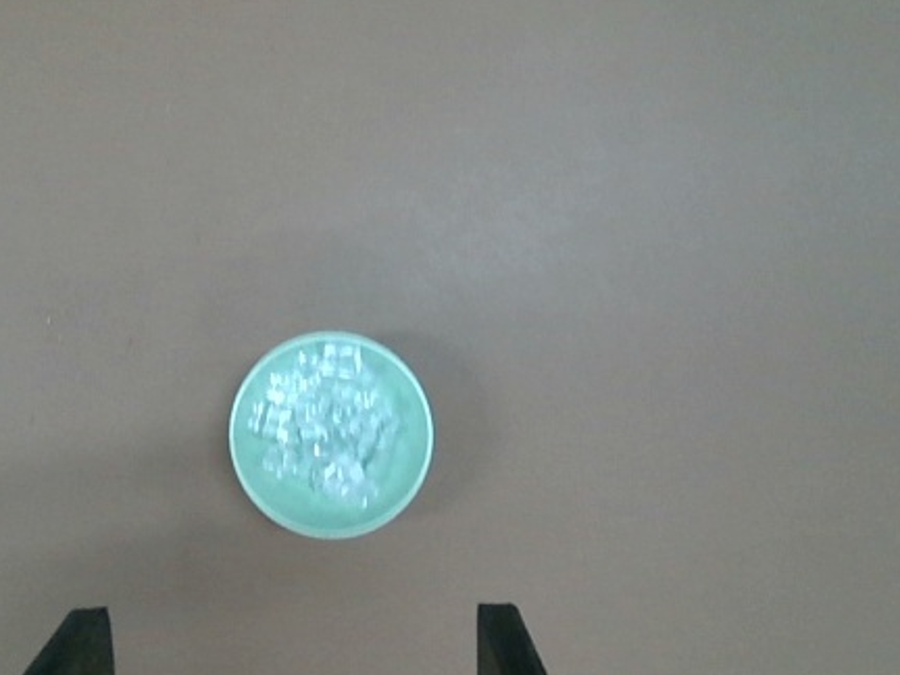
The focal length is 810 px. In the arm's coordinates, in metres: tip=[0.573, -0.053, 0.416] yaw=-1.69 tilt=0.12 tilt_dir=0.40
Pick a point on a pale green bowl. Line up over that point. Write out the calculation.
Pale green bowl: at (284, 498)
Spot straight below the gripper: (361, 423)
Gap right in the picture ≈ -0.053 m
Gap up in the picture ≈ -0.051 m
Picture right, in the arm's axes = (cos(yaw), sin(yaw)) = (cos(-1.69), sin(-1.69)) = (-0.119, -0.993)
Picture up, in the arm's axes = (-sin(yaw), cos(yaw)) = (0.993, -0.119)
Move = gap right × picture right + gap up × picture up = -0.053 × (-0.119, -0.993) + (-0.051) × (0.993, -0.119) = (-0.044, 0.059) m
New position = tip + move = (0.573, -0.053) + (-0.044, 0.059) = (0.529, 0.006) m
Length of the move = √((-0.044)² + 0.059²) = 0.074 m
Already lined up (within 0.02 m)? 0.074 ≥ 0.02, so no
